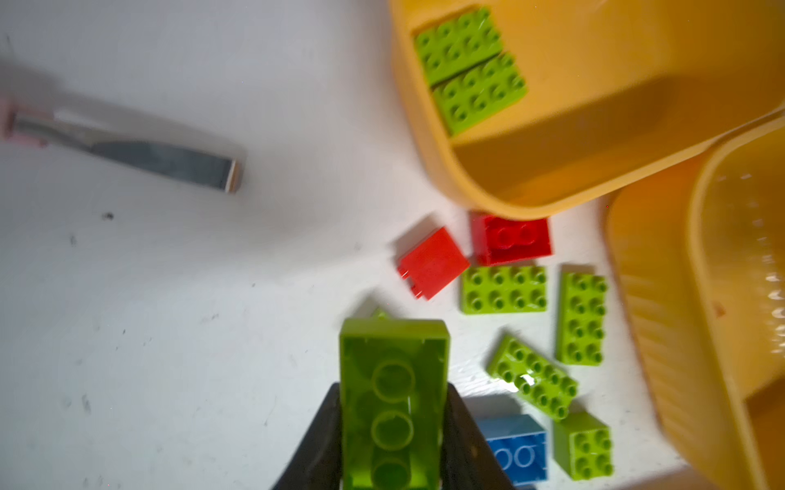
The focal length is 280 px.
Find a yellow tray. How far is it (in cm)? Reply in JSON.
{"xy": [696, 223], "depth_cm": 14.8}
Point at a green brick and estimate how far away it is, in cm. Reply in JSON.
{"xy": [393, 353], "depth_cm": 7.9}
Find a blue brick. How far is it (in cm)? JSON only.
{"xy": [516, 437], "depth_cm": 18.5}
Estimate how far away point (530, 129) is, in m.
0.21
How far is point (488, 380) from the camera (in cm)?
20.6
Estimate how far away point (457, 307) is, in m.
0.20
